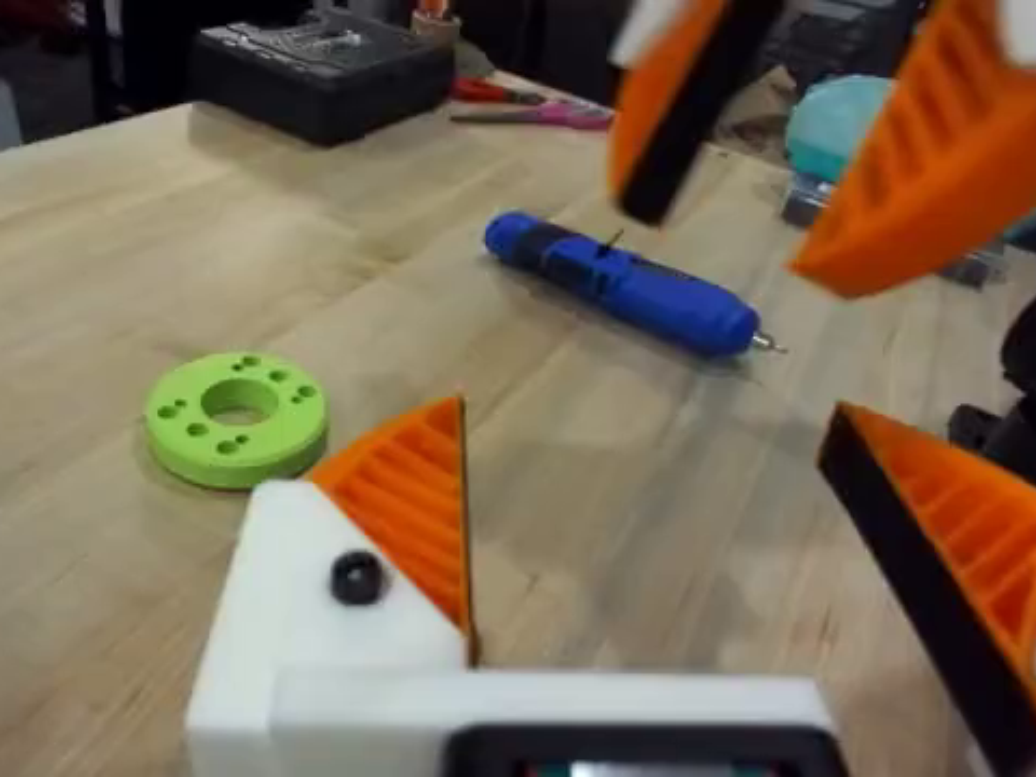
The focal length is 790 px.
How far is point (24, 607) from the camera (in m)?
0.310
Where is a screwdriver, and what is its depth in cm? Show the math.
Position in the image: (626, 281)
Endpoints: (486, 232), (773, 347)
Apparent size = sqrt((773 - 486)**2 + (347 - 232)**2) = 309 px
Actual size ~ 22.4 cm
Distance from the camera = focal length * actual size / apparent size = 790 * 22.4 / 309 = 57.3 cm
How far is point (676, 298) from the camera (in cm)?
52.4
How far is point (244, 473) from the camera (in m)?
0.367
